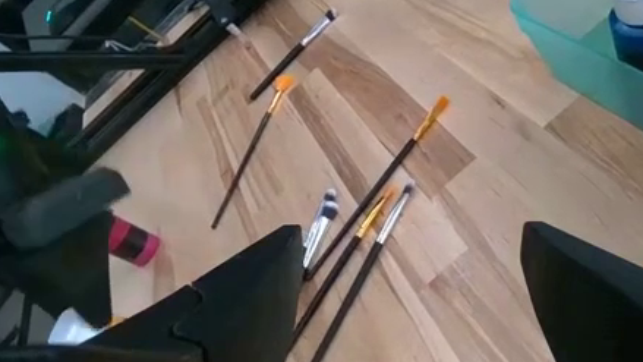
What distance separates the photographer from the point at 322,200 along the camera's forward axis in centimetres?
38.2

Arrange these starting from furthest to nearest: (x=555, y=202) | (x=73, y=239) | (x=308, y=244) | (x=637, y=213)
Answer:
(x=308, y=244) > (x=73, y=239) > (x=555, y=202) > (x=637, y=213)

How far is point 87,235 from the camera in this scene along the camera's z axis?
313 millimetres

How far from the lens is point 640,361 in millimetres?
63

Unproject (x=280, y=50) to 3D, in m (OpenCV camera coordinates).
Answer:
(-0.047, -0.154, 0.561)

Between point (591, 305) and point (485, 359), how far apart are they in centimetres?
19.4

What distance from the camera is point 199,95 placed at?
2.056 ft

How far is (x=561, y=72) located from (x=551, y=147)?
1.99 inches

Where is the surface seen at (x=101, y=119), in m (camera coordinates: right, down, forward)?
(-0.325, -0.093, 0.743)

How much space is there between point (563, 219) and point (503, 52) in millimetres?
151

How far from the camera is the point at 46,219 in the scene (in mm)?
265

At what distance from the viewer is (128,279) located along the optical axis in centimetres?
50.6

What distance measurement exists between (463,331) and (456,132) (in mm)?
142

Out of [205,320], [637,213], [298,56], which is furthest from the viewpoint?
[298,56]

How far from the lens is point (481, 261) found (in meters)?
0.28

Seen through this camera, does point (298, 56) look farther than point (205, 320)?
Yes

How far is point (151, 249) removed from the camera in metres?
0.50

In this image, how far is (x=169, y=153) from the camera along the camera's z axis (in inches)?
23.42

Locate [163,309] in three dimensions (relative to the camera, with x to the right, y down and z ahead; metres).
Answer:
(-0.021, 0.018, 0.069)

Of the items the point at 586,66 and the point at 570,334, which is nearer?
the point at 570,334

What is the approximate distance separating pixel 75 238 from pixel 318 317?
161 mm

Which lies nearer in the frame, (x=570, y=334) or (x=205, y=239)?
(x=570, y=334)

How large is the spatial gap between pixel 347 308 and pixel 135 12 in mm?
898
